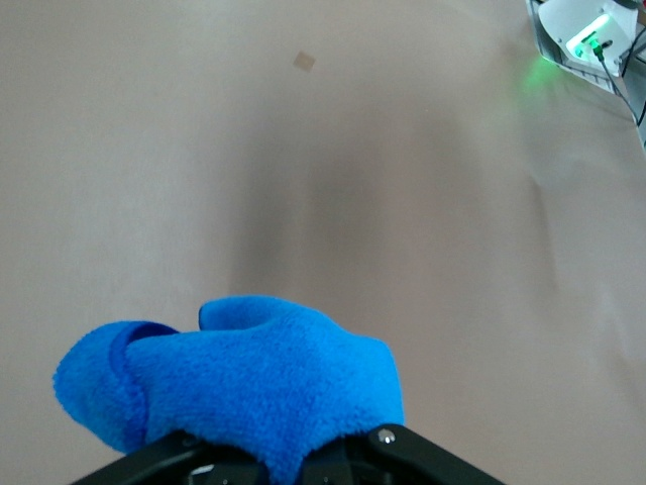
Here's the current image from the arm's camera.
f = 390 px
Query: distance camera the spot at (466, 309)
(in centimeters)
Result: I'd estimate 48.3 cm.
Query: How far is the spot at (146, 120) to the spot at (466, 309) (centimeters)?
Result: Just about 42.6 cm.
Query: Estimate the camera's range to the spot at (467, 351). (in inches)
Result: Close to 18.2 in.
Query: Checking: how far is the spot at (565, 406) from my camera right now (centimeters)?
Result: Looks like 48.9 cm.
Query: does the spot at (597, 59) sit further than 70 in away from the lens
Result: no
